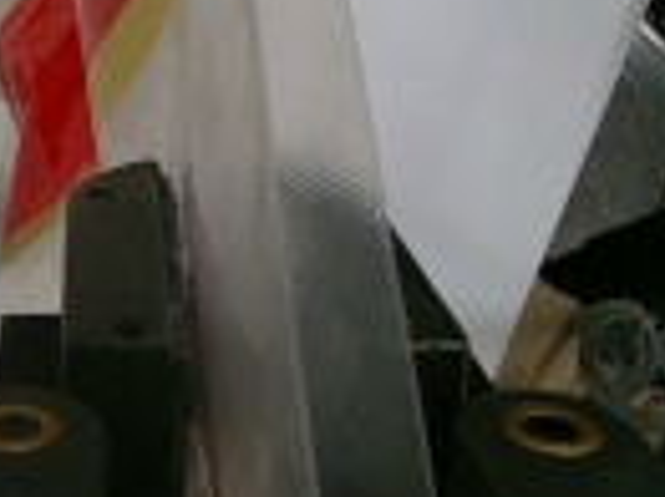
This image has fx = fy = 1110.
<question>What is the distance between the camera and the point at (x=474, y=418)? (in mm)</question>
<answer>That's 82 mm.</answer>
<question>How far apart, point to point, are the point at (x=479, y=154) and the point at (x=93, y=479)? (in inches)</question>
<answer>That's roughly 14.8 in.</answer>
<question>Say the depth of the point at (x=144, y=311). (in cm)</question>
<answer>I'd estimate 8.8 cm.</answer>
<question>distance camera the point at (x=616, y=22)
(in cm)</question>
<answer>The camera is 49.4 cm from the point at (x=616, y=22).</answer>
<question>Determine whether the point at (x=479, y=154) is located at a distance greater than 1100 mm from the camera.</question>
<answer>No</answer>
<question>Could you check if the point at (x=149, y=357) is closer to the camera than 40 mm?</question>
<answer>No</answer>
